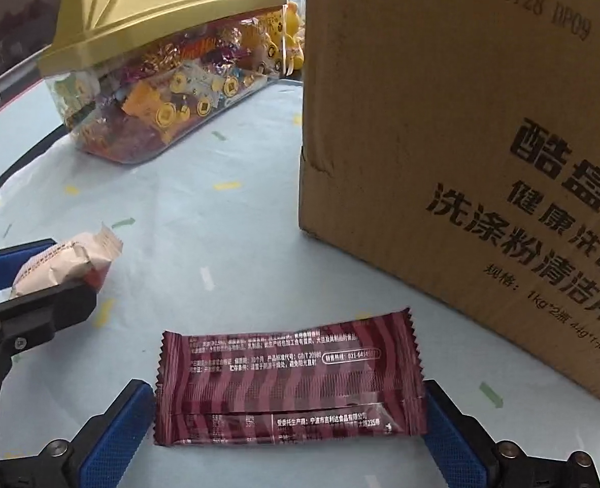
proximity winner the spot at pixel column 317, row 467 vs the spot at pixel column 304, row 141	the spot at pixel column 317, row 467
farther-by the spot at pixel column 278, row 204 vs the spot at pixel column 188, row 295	0.037 m
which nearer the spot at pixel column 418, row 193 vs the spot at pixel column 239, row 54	the spot at pixel column 418, row 193
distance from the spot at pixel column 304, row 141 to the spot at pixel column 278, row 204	0.059 m
